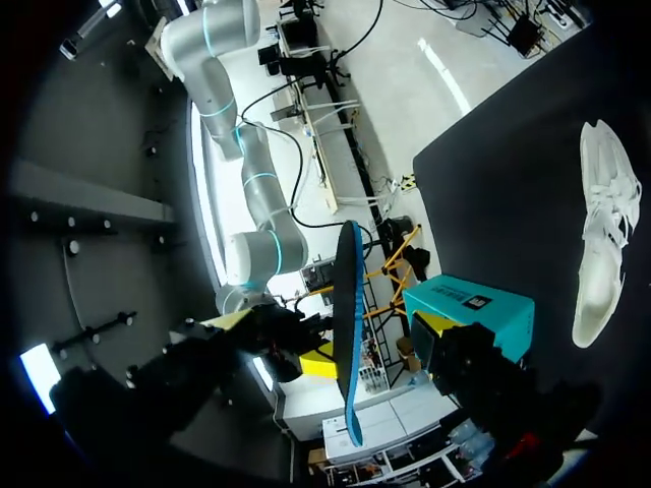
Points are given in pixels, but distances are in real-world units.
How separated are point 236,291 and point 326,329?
0.19 meters

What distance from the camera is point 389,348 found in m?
3.21

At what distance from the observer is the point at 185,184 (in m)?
2.75

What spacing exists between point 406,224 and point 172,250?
3423 millimetres

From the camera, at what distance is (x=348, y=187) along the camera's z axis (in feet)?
10.42

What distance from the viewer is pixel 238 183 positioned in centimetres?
301.2

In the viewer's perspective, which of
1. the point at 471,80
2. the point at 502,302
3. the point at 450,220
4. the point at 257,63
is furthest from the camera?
the point at 257,63

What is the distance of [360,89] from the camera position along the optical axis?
2.27 meters

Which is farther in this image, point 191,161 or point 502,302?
point 191,161

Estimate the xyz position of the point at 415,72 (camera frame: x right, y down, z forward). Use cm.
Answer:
(68.3, -133.6, 123.4)

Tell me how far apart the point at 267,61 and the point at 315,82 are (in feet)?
3.42

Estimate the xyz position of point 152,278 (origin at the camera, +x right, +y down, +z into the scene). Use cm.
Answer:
(-251.3, 55.3, 220.2)

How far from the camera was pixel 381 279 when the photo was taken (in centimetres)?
315.7

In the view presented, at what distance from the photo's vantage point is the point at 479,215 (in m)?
0.42

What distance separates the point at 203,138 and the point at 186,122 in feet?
1.53

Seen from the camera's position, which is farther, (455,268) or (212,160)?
(212,160)

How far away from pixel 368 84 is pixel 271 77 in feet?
6.76

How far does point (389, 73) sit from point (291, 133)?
187.9 centimetres

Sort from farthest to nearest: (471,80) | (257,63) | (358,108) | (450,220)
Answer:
(257,63) > (358,108) > (471,80) > (450,220)

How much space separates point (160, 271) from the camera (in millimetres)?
2412

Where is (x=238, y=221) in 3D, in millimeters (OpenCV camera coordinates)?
(-1391, -268, 3030)

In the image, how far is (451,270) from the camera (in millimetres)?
598

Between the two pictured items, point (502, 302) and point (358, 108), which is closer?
point (502, 302)
